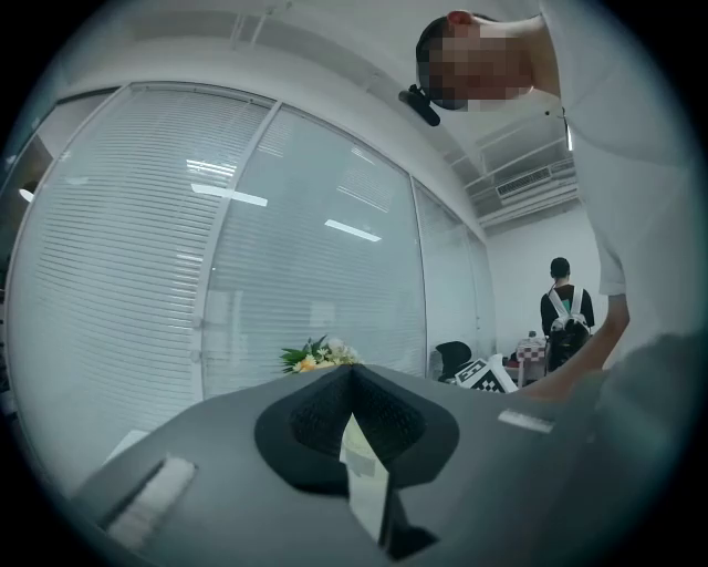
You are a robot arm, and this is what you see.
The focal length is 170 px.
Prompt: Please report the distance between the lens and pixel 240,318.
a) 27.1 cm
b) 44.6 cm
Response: b

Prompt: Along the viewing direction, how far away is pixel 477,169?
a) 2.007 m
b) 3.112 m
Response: a

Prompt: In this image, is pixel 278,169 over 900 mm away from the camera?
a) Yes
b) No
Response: b

